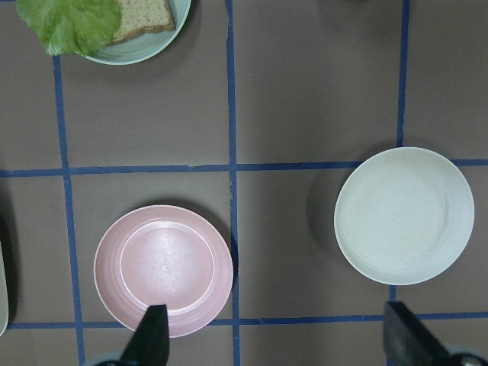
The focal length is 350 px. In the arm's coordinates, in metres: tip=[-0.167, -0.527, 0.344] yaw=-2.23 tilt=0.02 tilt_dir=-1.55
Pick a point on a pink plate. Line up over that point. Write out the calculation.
Pink plate: pixel (162, 255)
Spot straight below the gripper: (252, 198)
Gap right in the image ≈ -0.137 m
Gap up in the image ≈ -0.083 m
Image right, in the arm's axes = (cos(yaw), sin(yaw)) = (cos(-2.23), sin(-2.23)) = (-0.612, -0.790)
Image up, in the arm's axes = (-sin(yaw), cos(yaw)) = (0.790, -0.612)
Move = gap right × image right + gap up × image up = -0.137 × (-0.612, -0.790) + (-0.083) × (0.790, -0.612) = (0.018, 0.159) m
Target = tip + move = (-0.167, -0.527) + (0.018, 0.159) = (-0.149, -0.368) m
Length of the move = √(0.018² + 0.159²) = 0.160 m
Already lined up (within 0.02 m)? 0.160 ≥ 0.02, so no
